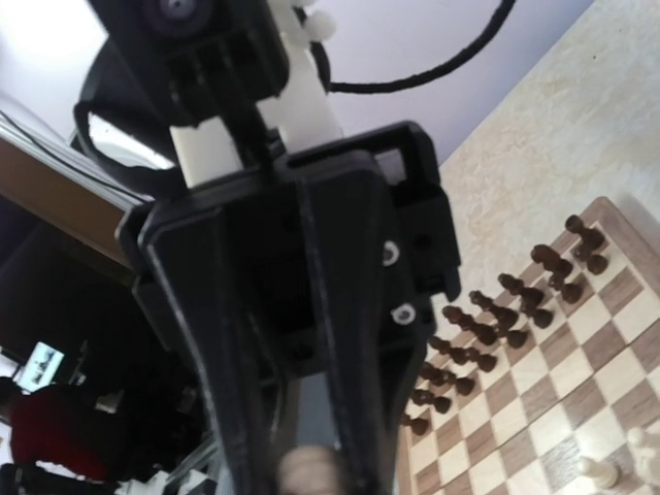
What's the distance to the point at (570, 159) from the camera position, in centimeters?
I'd say 51.6 cm.
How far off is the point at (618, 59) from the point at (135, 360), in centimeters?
Straight line: 374.7 cm.
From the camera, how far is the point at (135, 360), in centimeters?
Maybe 368.9 cm.
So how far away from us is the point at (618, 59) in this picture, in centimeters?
Around 52.2 cm.
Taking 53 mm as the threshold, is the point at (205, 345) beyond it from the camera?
yes
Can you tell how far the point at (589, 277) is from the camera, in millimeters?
The depth is 378 mm.
